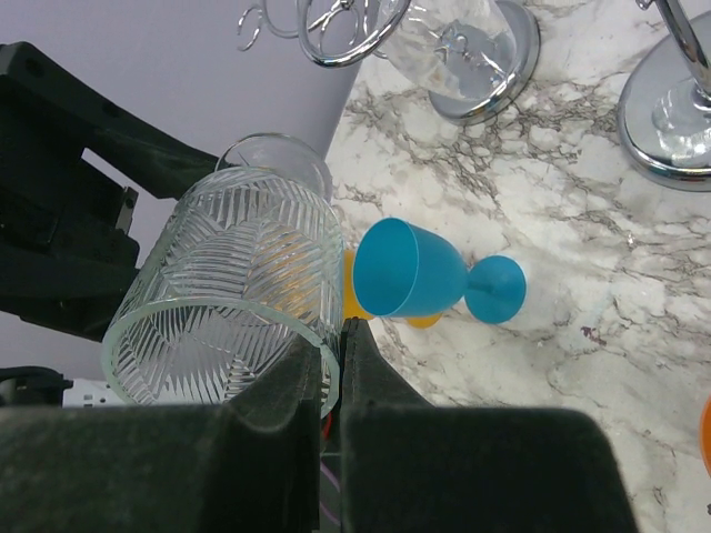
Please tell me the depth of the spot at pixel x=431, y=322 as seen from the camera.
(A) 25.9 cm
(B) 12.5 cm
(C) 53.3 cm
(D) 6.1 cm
C
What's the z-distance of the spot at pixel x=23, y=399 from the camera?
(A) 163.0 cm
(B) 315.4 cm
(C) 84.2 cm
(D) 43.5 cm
D
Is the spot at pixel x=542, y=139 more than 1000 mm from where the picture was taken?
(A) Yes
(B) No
B
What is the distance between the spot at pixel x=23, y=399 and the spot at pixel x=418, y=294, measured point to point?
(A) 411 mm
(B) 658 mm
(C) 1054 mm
A
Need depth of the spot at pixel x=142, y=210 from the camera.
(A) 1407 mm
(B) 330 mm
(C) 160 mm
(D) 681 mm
D
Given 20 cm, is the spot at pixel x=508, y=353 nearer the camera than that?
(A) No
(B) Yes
A
